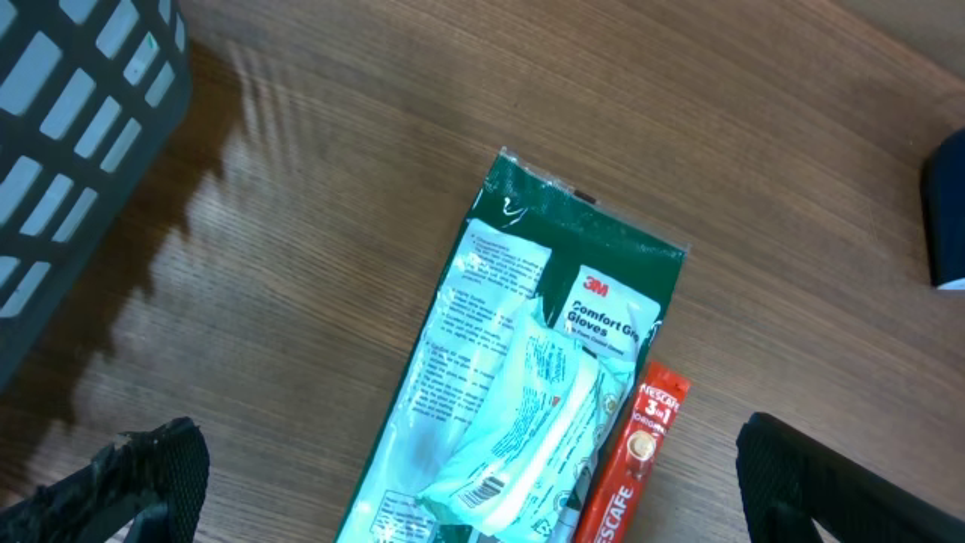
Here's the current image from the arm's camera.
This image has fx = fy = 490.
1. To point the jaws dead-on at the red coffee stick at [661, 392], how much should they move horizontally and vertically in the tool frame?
right by 11.0 centimetres / down by 12.8 centimetres
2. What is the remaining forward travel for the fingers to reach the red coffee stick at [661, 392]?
16.8 centimetres
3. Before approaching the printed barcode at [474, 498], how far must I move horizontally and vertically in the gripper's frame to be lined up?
left by 0.4 centimetres / down by 13.4 centimetres
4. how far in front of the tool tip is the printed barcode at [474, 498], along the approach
9.6 centimetres
